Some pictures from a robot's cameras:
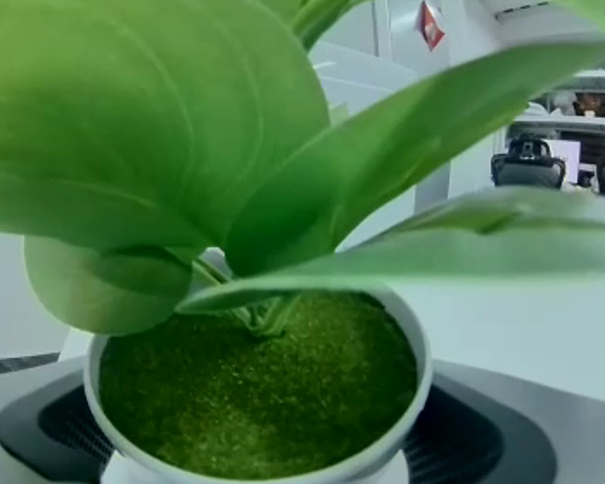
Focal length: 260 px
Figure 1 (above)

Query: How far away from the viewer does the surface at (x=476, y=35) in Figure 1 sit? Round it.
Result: The depth is 194 cm.
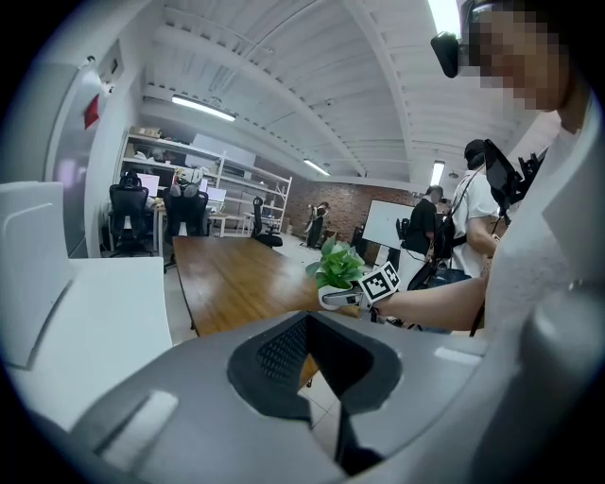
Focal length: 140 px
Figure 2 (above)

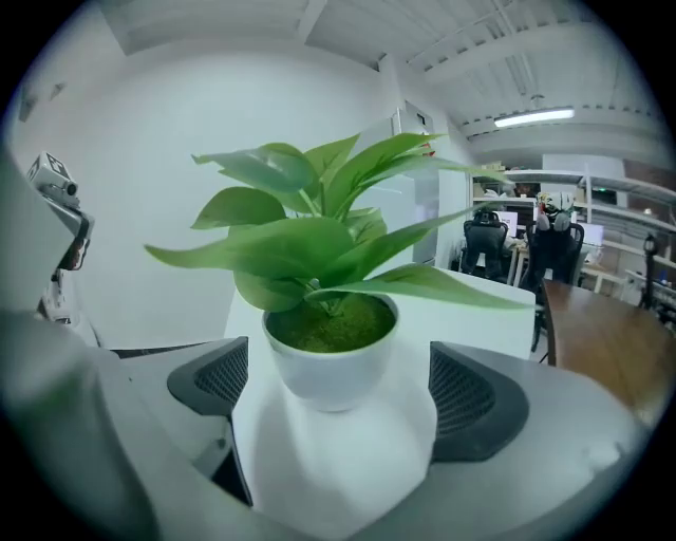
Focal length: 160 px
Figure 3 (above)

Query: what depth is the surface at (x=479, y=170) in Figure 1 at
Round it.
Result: 219 cm, roughly.
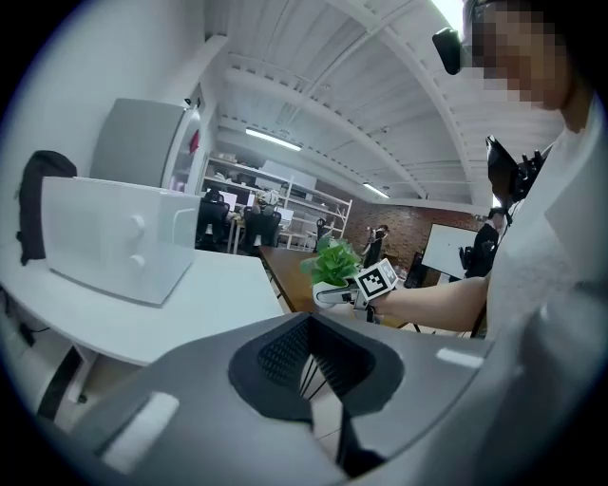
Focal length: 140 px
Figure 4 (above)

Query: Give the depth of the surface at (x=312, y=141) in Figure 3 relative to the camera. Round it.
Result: Somewhere near 103 cm.
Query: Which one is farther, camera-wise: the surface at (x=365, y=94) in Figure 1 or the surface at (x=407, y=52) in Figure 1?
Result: My answer is the surface at (x=407, y=52) in Figure 1.
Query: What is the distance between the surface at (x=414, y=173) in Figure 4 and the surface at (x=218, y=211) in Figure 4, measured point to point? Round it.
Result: That's roughly 425 cm.
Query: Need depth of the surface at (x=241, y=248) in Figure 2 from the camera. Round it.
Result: 86 cm.
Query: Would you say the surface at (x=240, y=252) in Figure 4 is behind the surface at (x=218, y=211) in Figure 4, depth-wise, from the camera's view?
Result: yes
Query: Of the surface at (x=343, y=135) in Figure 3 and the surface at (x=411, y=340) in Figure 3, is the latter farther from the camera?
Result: no
